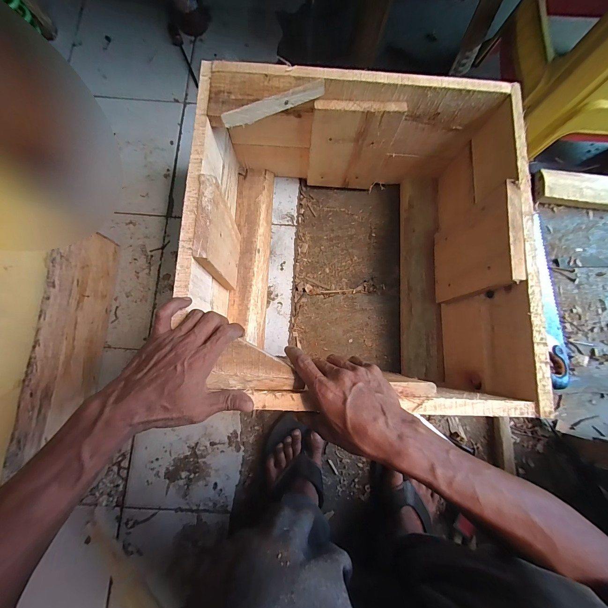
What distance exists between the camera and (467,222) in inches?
18.83

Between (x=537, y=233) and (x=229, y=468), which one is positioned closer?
(x=229, y=468)

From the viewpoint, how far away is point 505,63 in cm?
59.7

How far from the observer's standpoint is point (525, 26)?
549mm

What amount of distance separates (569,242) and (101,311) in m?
1.030

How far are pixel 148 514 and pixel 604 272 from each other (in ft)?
3.526

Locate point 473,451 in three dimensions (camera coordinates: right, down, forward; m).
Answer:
(0.340, 0.296, 0.555)

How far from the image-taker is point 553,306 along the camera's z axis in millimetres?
590

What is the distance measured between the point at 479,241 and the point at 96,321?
0.709 m

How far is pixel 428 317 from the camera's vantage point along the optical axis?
0.568m

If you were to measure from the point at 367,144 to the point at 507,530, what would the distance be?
0.565m

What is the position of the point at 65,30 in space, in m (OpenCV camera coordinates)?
(-0.597, -0.685, 0.692)

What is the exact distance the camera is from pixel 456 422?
0.568m

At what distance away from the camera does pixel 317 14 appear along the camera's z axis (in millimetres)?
745

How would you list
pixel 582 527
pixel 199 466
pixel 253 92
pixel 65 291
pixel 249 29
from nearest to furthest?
pixel 582 527 → pixel 253 92 → pixel 65 291 → pixel 199 466 → pixel 249 29

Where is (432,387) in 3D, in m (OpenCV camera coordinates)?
(0.159, 0.103, 0.342)

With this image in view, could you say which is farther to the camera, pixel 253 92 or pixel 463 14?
pixel 463 14

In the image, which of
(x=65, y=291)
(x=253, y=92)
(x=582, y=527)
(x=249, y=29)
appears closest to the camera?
(x=582, y=527)

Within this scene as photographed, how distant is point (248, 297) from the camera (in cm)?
57.2

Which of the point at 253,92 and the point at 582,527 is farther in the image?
the point at 253,92

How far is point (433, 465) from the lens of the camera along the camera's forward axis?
0.264 metres

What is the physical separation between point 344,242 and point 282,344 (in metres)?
0.270

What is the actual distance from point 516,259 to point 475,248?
0.085 metres
